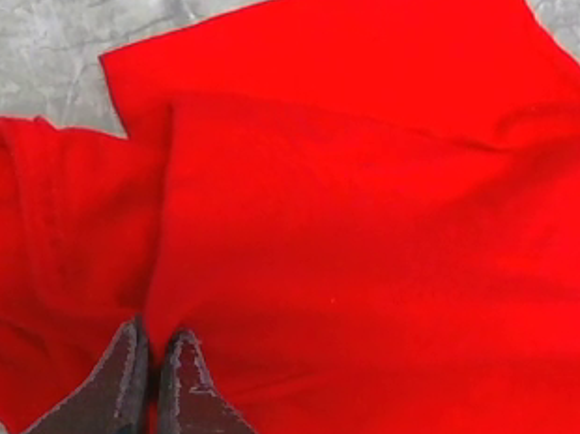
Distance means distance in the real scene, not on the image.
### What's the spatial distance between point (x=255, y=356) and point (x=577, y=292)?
Estimated: 11.1 cm.

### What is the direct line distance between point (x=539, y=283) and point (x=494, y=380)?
roughly 3.7 cm

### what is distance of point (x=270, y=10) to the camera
It's about 24.3 cm away.

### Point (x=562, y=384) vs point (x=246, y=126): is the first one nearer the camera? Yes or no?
no

